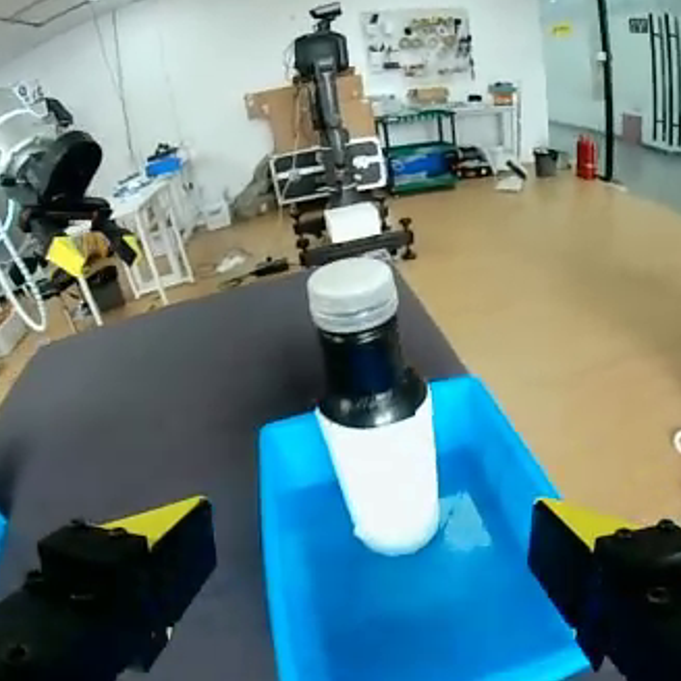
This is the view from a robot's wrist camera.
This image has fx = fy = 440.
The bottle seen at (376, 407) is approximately 5.9 cm in width.
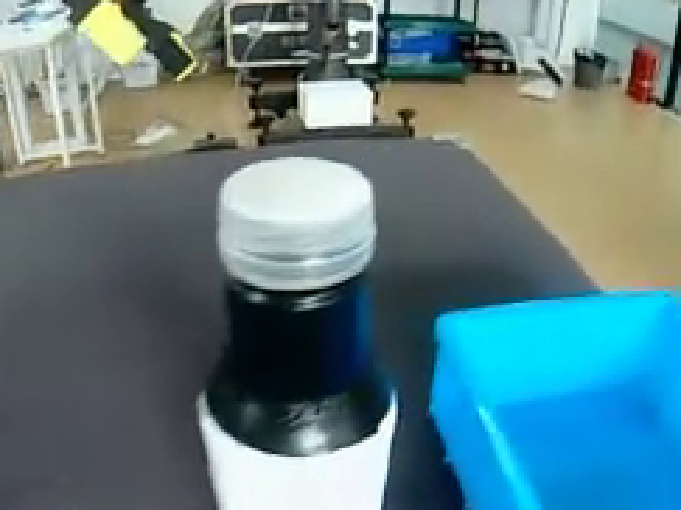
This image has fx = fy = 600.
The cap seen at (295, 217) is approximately 3.8 cm in width.
